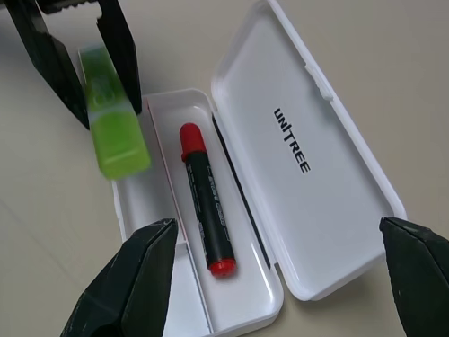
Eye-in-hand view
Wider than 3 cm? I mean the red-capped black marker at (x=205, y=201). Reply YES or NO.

NO.

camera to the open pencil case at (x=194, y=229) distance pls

23.2 cm.

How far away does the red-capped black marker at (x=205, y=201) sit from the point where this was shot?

23.4 cm.

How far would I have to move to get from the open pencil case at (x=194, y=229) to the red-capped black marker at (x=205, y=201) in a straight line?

2.0 cm.

